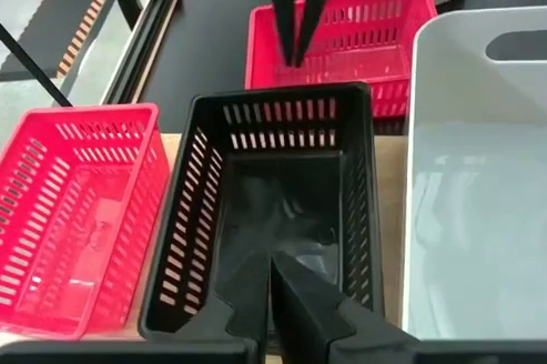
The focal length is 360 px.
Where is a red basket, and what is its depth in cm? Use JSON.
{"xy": [50, 216], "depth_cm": 27.5}
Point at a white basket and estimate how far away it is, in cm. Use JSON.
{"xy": [499, 177], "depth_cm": 21.7}
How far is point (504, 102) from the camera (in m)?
0.22
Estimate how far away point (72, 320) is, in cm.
23.8
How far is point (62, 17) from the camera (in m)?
2.17
